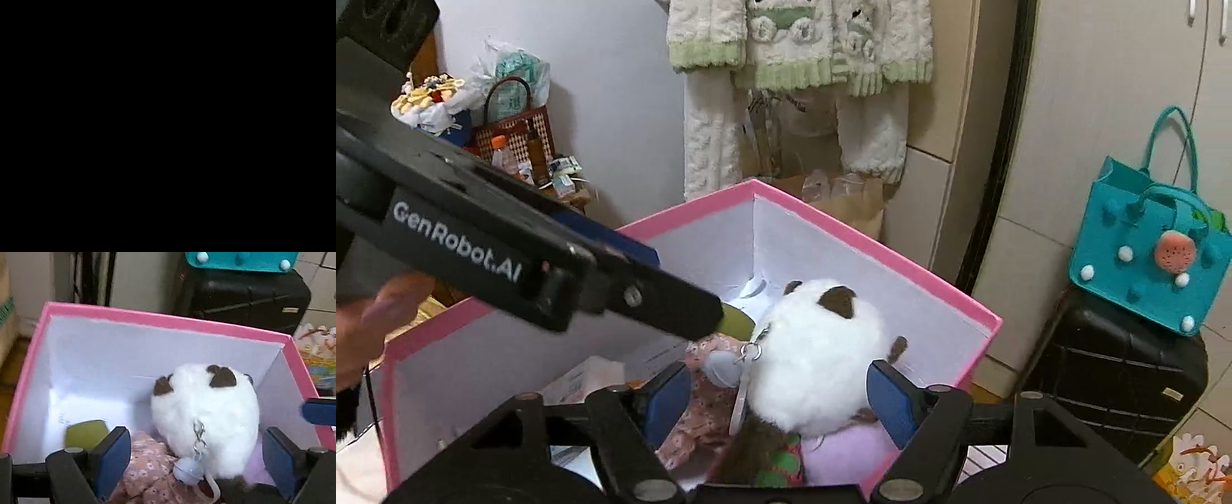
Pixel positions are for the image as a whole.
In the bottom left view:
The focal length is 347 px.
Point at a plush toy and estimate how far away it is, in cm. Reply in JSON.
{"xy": [206, 422], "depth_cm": 22.0}
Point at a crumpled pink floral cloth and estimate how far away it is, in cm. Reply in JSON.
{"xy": [155, 486], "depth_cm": 20.3}
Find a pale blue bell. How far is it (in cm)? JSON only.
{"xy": [183, 469], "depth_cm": 20.7}
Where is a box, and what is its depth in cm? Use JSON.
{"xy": [144, 320], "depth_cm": 26.3}
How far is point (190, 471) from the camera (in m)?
0.21
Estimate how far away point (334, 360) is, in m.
1.25
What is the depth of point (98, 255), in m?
1.13
